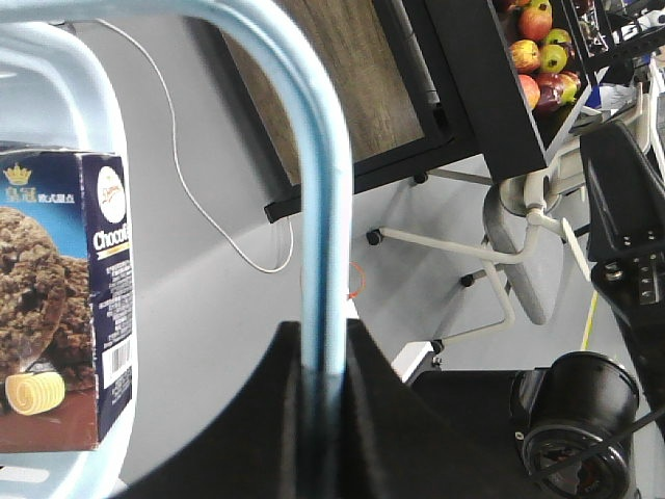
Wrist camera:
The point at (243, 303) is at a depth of 135 cm.
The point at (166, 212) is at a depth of 124 cm.
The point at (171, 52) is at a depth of 134 cm.
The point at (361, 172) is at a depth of 124 cm.
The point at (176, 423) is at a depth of 115 cm.
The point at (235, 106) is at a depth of 147 cm.
